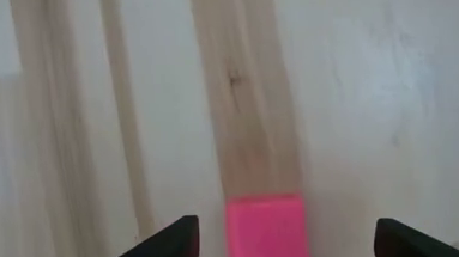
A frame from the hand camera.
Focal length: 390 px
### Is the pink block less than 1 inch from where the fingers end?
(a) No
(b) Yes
a

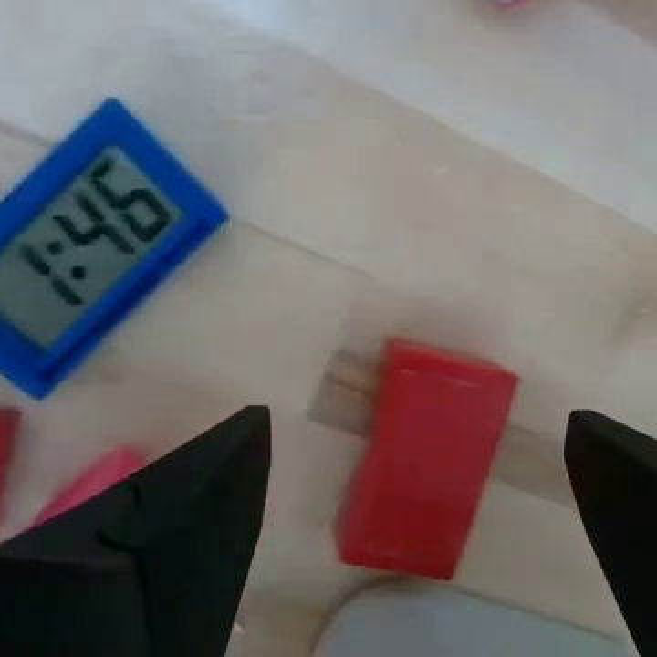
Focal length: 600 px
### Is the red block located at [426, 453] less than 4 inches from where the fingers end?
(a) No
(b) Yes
b

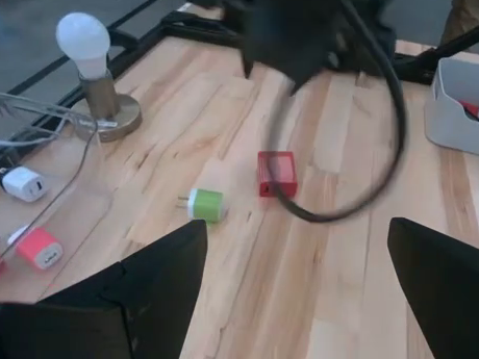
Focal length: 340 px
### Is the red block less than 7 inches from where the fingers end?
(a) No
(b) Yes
a

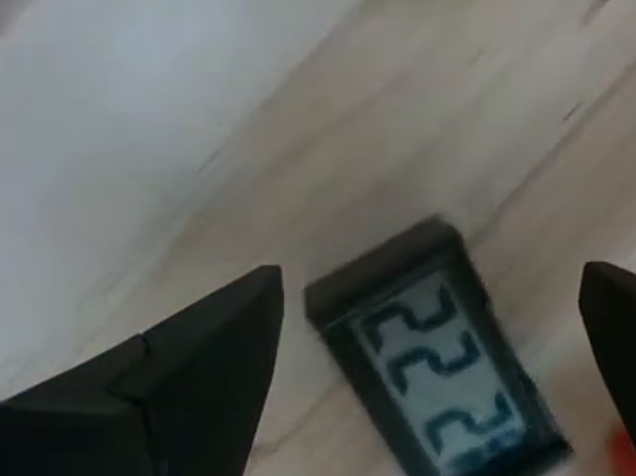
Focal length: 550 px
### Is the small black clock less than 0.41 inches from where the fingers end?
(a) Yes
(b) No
b

